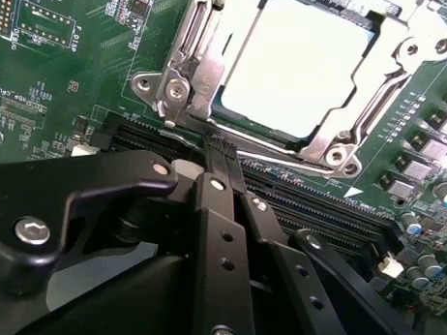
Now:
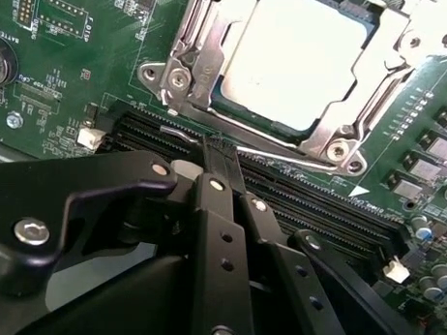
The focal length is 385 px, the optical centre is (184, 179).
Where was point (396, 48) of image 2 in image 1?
[394, 55]
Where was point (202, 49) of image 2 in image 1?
[202, 59]
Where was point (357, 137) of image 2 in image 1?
[354, 142]
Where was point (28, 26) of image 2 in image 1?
[7, 36]
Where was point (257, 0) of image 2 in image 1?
[260, 9]
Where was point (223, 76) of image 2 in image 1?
[223, 86]
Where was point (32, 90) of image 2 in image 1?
[13, 104]
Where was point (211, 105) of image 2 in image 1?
[210, 115]
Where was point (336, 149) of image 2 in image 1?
[334, 154]
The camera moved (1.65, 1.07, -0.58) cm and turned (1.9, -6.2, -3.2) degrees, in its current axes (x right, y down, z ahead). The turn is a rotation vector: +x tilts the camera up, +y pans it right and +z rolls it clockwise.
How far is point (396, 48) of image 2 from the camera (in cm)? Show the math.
Match in image 1: (394, 55)
Lens distortion: small
With the camera's turn undone = (394, 55) rotated by (-1.9, 6.2, 3.2) degrees = (456, 75)
Shift in x = 456 - 396 = 60 px
Pixels from centre = 456 - 184 = 272 px
Depth = (focal length * move right - pixels from centre * move ahead) / shift = (385 * 1.65 - 272 * (-0.58)) / 60 = (635.25 - (-157.76)) / 60 = 793.01 / 60 = 13.2 cm
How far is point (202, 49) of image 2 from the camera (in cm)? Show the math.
Match in image 1: (202, 59)
Lens distortion: small
With the camera's turn undone = (202, 59) rotated by (-1.9, 6.2, 3.2) degrees = (250, 74)
Shift in x = 250 - 202 = 48 px
Pixels from centre = 250 - 184 = 66 px
Depth = (focal length * move right - pixels from centre * move ahead) / shift = (385 * 1.65 - 66 * (-0.58)) / 48 = (635.25 - (-38.28)) / 48 = 673.53 / 48 = 14.0 cm
